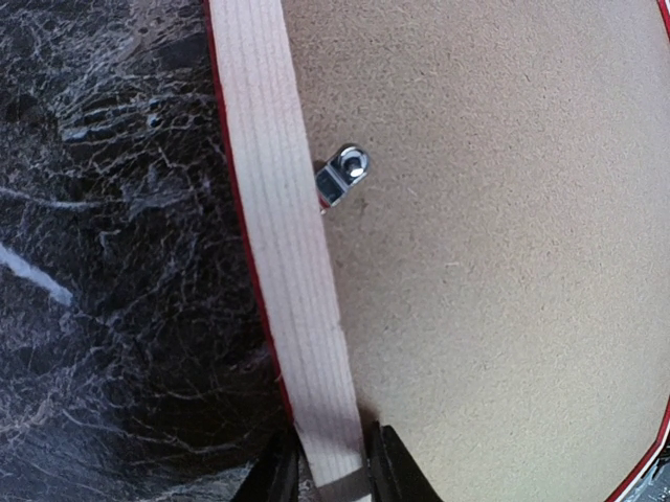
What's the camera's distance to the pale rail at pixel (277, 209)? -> About 8.0 cm
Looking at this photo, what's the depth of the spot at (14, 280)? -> About 6.9 cm
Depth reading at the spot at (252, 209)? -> About 7.8 cm
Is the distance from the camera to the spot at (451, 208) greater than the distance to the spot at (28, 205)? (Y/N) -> Y
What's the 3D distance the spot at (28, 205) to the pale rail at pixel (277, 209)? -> About 6.5 cm
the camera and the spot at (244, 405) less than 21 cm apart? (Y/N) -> Y
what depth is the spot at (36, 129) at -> About 6.7 cm
